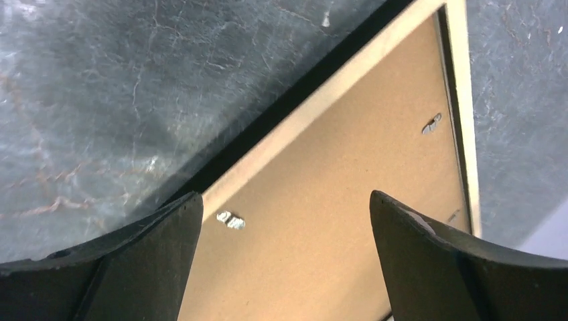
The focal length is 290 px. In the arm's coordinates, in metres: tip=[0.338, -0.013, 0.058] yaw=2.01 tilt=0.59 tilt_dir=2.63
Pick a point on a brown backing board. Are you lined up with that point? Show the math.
Brown backing board: pixel (291, 269)
Spot straight below the gripper: (257, 165)
Offset right in the picture ≈ 0.030 m
Offset up in the picture ≈ -0.131 m
Picture right, in the arm's axes = (cos(yaw), sin(yaw)) = (cos(2.01), sin(2.01)) = (-0.425, 0.905)
Picture up, in the arm's axes = (-sin(yaw), cos(yaw)) = (-0.905, -0.425)
Move = offset right × picture right + offset up × picture up = 0.030 × (-0.425, 0.905) + (-0.131) × (-0.905, -0.425) = (0.106, 0.083) m
New position = tip + move = (0.338, -0.013) + (0.106, 0.083) = (0.444, 0.070) m
Distance to move = √(0.106² + 0.083²) = 0.135 m
Lined up (within 0.02 m)? 0.135 ≥ 0.02, so no
